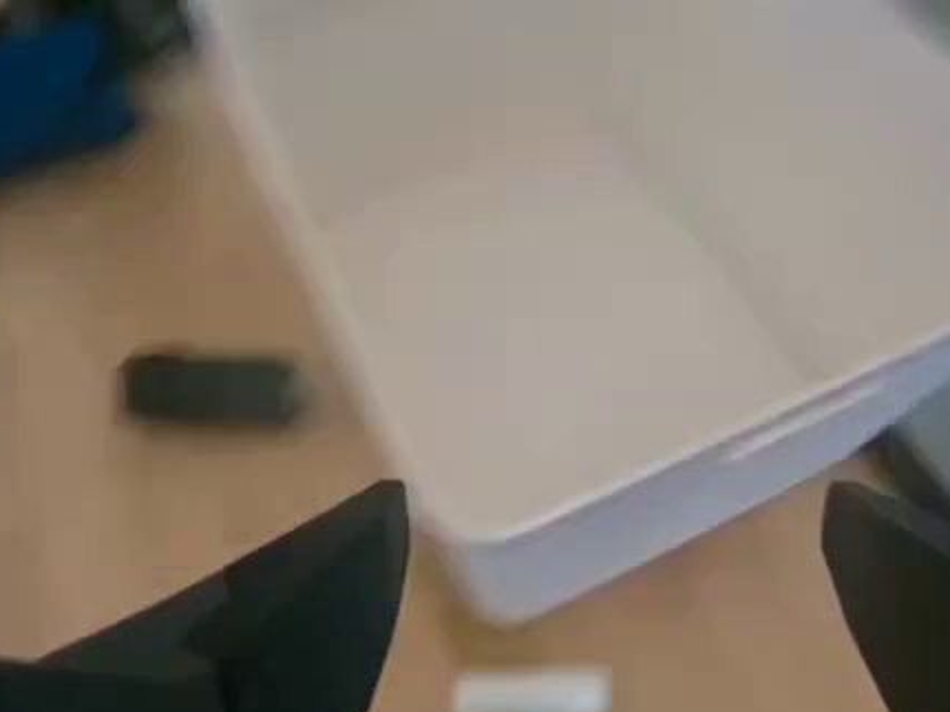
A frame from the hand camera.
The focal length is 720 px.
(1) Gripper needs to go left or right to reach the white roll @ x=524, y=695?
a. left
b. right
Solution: a. left
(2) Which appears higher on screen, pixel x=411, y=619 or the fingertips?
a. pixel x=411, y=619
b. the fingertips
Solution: b. the fingertips
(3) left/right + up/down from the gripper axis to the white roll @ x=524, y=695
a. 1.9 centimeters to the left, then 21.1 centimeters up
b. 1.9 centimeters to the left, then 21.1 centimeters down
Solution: b. 1.9 centimeters to the left, then 21.1 centimeters down
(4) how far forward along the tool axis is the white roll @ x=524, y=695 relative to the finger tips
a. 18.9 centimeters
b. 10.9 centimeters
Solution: a. 18.9 centimeters
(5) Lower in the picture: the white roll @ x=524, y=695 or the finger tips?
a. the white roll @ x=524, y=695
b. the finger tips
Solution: a. the white roll @ x=524, y=695
